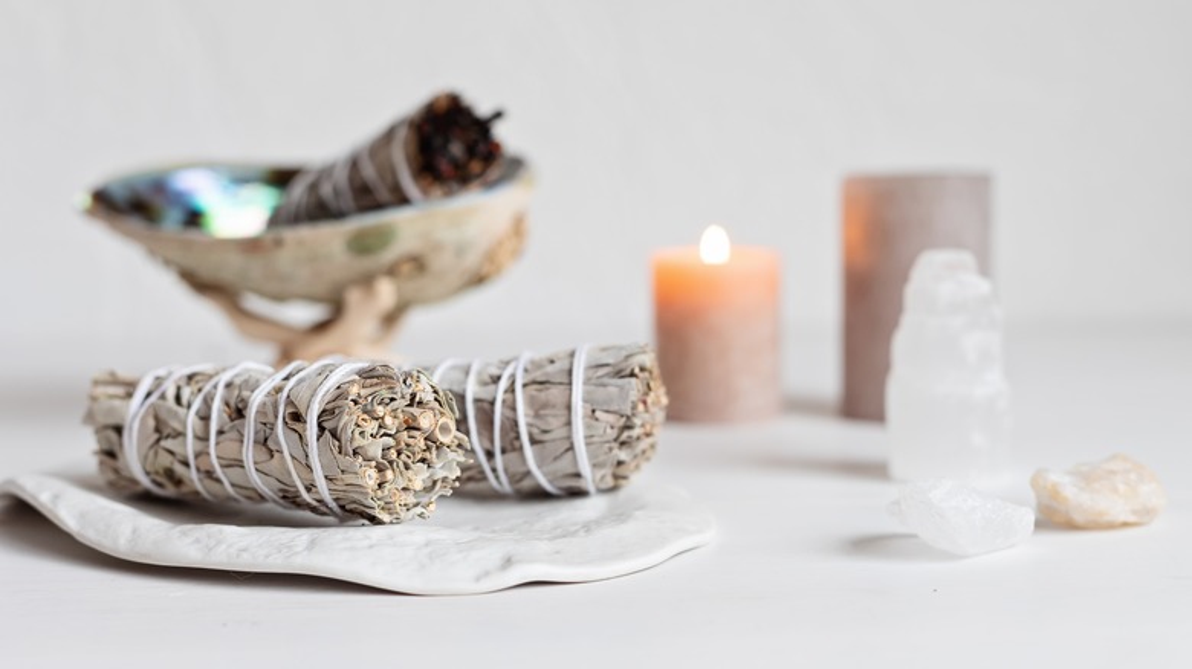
- How wide should I open the fingers to get around the lit candle at (719, 329) in metres? Roughly is fine. Tell me briefly.
- 0.05m or so.
- Any idea how wide the sage bundle at (281, 437) is in metres? Roughly is fine. Tell me briefly.
- About 0.04m across.
- Ignoring perspective, which is bigger, the gray pillar candle at (891, 255) or the quartz crystal chunk at (948, 374)? Answer in a sentence.
- The gray pillar candle is bigger in reality.
